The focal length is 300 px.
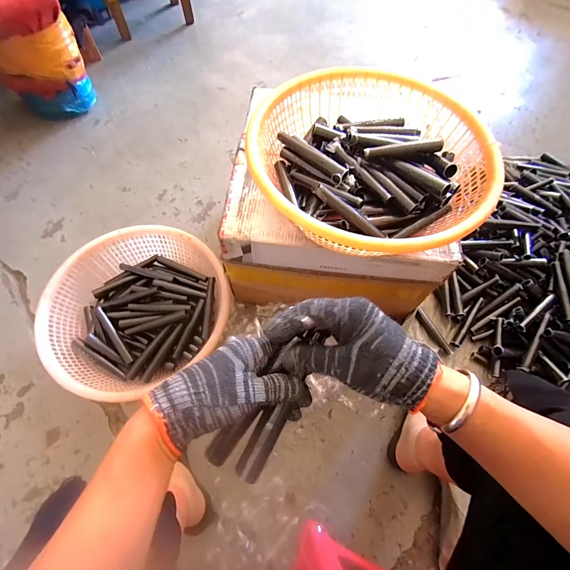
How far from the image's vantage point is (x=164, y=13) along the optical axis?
4.318 ft

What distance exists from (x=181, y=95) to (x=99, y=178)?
0.46 meters

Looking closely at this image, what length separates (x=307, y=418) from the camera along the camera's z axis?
0.70m

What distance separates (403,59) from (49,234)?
149.3 centimetres

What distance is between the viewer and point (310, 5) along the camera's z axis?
1376mm

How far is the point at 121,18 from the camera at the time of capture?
3.934 ft

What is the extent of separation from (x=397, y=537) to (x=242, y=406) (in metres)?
0.61

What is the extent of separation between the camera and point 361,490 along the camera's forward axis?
0.64m

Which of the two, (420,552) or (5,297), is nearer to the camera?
(420,552)

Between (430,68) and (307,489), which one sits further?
(430,68)

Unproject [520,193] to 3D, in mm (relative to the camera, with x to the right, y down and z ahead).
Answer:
(702, -273, 896)

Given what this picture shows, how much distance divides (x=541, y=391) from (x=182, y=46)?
163.3 cm

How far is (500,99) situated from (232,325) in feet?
4.35

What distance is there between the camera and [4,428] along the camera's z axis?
667 mm

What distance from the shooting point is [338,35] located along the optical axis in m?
1.32

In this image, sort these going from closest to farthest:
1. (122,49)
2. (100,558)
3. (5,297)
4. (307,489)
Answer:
(100,558) < (307,489) < (5,297) < (122,49)

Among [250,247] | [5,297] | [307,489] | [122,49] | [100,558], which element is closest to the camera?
[100,558]

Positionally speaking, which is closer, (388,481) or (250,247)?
(250,247)

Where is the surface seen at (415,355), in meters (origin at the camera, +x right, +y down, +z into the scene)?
(0.103, 0.056, 0.238)

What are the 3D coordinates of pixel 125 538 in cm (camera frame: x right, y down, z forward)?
(-10.6, 16.9, 20.0)

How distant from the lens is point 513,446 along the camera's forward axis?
0.738 ft

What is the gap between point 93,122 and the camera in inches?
41.62

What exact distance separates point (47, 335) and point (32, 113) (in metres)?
0.88
